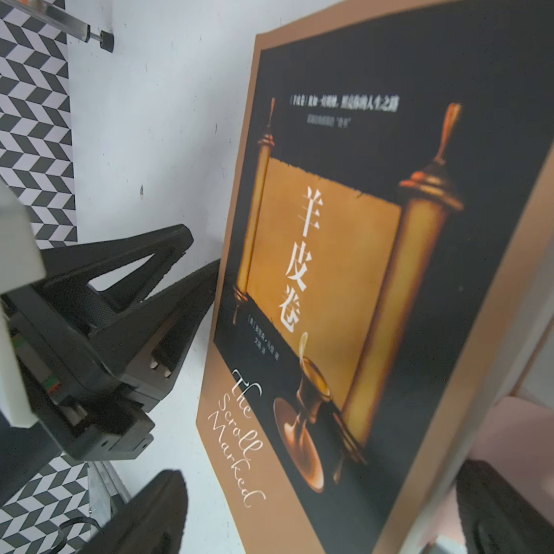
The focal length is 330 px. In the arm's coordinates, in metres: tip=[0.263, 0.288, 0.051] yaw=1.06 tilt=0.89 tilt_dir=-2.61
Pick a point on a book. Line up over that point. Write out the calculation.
Book: at (452, 116)
Going straight down, the gripper lands at: (331, 446)
Gap right in the image ≈ 0.037 m
Gap up in the image ≈ 0.087 m
Image right, in the arm's axes = (cos(yaw), sin(yaw)) = (cos(1.06), sin(1.06)) = (0.489, 0.872)
Image up, in the arm's axes = (-sin(yaw), cos(yaw)) = (-0.872, 0.489)
Move = gap right × image right + gap up × image up = 0.037 × (0.489, 0.872) + 0.087 × (-0.872, 0.489) = (-0.058, 0.075) m
New position = tip + move = (0.263, 0.288) + (-0.058, 0.075) = (0.205, 0.363) m
Length of the move = √((-0.058)² + 0.075²) = 0.095 m
Lined up already (within 0.02 m)? 0.095 ≥ 0.02, so no
